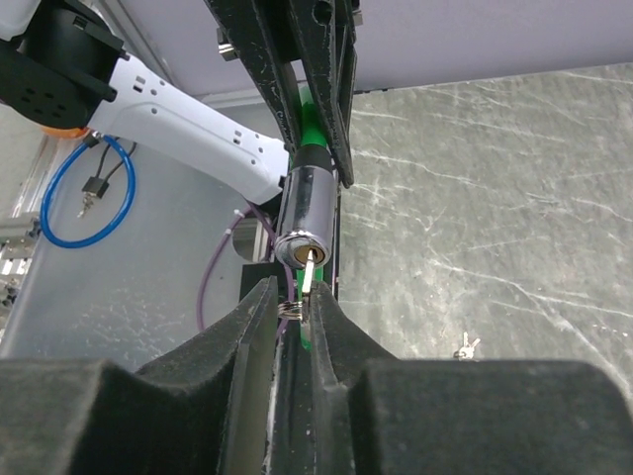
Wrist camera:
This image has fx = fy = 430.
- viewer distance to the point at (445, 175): 61.3 centimetres.
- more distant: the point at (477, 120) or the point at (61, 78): The point at (477, 120).
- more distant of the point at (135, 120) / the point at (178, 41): The point at (178, 41).
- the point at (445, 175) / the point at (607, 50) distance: 33.0 centimetres.
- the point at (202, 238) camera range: 64.0 centimetres.
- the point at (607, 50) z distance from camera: 65.5 centimetres.
